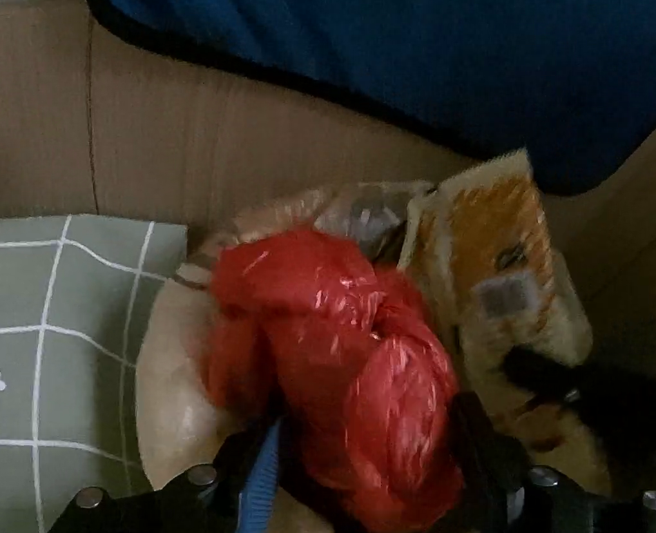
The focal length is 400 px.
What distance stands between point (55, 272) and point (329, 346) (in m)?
0.146

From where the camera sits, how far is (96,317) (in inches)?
6.26

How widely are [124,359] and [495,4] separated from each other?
232 mm

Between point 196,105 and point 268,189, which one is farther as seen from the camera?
point 268,189

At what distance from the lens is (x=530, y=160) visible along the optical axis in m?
0.236

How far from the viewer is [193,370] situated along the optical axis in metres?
0.122

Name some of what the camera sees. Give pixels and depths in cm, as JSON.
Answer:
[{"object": "crumpled red plastic bag", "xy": [345, 367], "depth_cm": 9.9}, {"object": "beige trash bag", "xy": [176, 407], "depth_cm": 11.3}]

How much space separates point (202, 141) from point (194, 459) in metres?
0.140

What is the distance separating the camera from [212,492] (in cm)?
7.0

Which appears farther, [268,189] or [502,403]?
[268,189]

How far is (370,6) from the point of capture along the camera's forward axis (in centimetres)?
13.7

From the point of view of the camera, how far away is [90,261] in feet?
0.565

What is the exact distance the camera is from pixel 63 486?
0.106 metres

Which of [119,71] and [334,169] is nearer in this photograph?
[119,71]

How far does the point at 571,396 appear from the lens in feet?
0.460

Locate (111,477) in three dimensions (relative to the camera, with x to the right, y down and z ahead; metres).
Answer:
(-0.086, 0.078, 0.120)

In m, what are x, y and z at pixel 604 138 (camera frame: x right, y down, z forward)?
(0.195, -0.097, 0.225)
